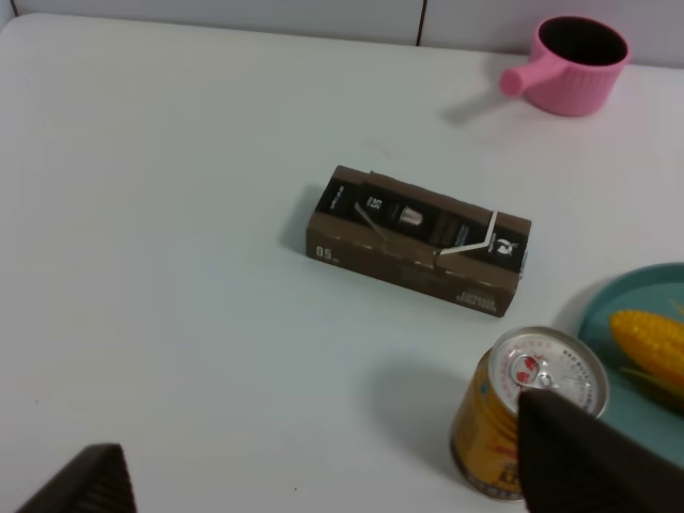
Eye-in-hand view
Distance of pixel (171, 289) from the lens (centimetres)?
44.9
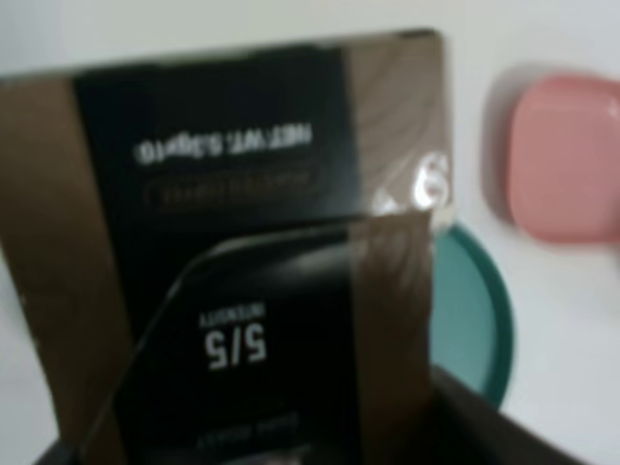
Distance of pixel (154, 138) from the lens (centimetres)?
7.5
